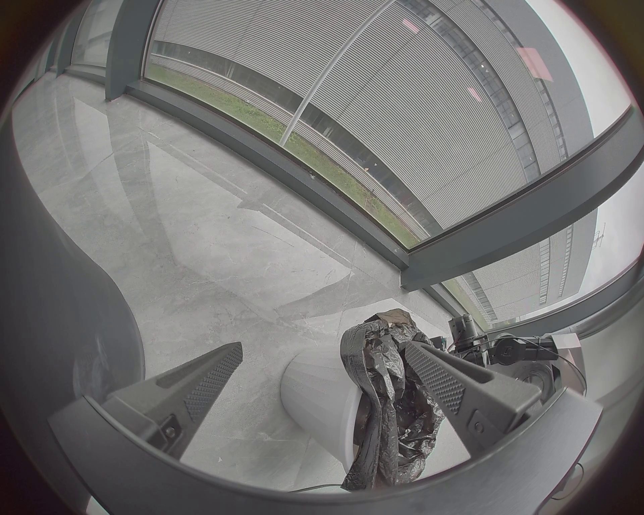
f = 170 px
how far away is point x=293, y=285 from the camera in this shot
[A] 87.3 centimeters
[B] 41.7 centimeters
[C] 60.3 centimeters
B
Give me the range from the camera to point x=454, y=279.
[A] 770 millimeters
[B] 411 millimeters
A
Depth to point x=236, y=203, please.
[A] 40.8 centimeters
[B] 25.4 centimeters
A
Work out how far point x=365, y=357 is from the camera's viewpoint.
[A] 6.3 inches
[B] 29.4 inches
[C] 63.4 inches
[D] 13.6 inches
A
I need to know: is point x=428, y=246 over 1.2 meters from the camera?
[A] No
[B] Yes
A
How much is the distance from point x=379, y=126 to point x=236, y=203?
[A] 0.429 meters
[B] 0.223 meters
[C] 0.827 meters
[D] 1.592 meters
A
